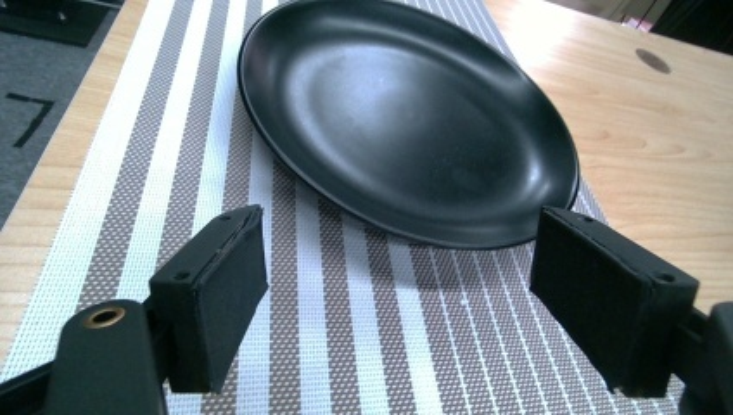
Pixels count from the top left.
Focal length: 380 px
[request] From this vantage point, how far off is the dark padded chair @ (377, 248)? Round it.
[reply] Not in frame.
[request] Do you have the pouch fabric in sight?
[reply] No.
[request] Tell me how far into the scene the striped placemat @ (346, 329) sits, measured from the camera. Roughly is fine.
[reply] Roughly 157mm.
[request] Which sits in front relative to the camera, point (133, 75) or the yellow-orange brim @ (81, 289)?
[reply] No yellow-orange brim in view.
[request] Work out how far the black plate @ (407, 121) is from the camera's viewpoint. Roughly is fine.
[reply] Roughly 246mm.
